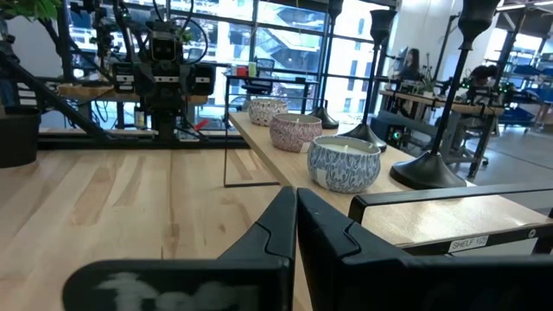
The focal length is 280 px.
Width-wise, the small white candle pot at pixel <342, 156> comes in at fifty-eight millimetres.
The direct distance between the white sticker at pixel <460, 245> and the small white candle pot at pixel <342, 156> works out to one hundred millimetres.
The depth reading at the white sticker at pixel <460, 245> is one hundred ninety-one millimetres.
